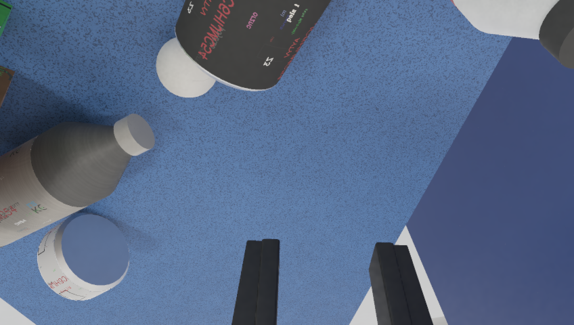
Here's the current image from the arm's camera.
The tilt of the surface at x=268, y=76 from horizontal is 27°.
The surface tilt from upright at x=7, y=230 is 87°.
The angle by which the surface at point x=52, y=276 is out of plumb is 46°.
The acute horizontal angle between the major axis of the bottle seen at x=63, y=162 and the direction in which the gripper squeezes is 27°.
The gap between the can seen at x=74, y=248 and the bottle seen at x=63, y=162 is 22 millimeters.
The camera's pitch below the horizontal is 39°.
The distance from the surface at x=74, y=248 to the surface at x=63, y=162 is 135 millimeters.
